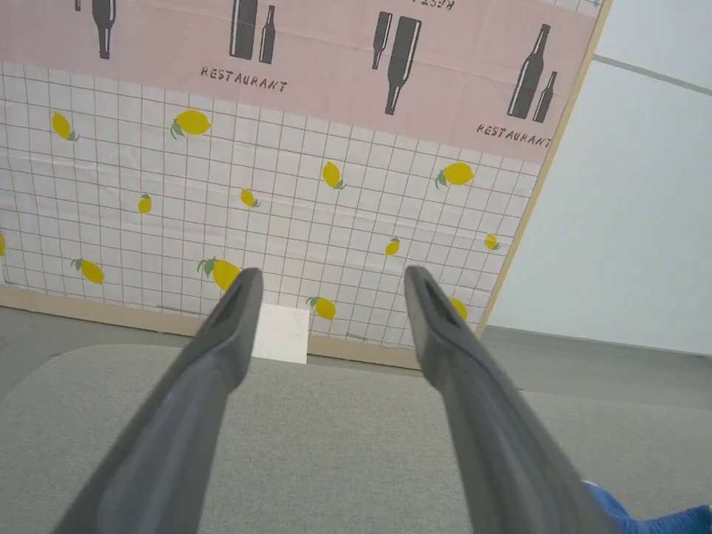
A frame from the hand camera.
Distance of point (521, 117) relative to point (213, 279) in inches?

31.1 inches

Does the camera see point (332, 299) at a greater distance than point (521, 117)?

Yes

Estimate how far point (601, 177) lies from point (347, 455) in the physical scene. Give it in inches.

42.8 inches

